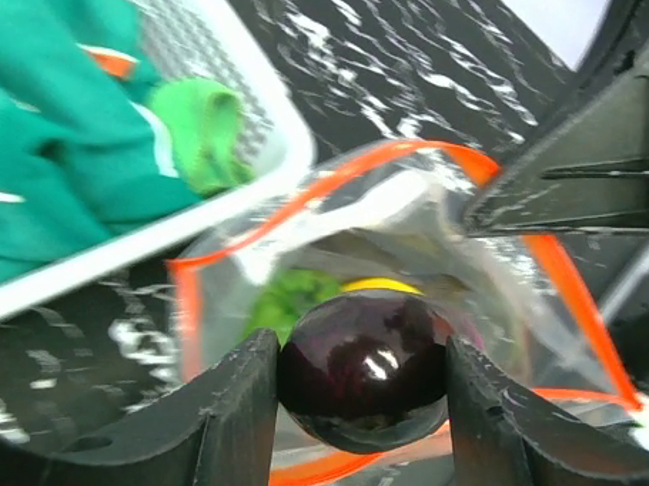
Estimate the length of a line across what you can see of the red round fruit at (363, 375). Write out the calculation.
True size ≈ 4.2 cm
Edge pixels: (358, 452), (369, 290)
Size in pixels = √((369 − 358)² + (452 − 290)²) = 162 px
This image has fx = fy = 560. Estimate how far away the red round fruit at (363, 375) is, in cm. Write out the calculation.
Distance from the camera = focal length × true size / size in pixels = 560 × 4.2 / 162 = 14.5 cm
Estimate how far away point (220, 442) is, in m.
0.09
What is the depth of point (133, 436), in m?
0.08
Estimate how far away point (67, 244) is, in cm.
29.5
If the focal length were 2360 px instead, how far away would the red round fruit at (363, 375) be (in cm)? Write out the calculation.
Distance from the camera = focal length × true size / size in pixels = 2360 × 4.2 / 162 = 61.2 cm
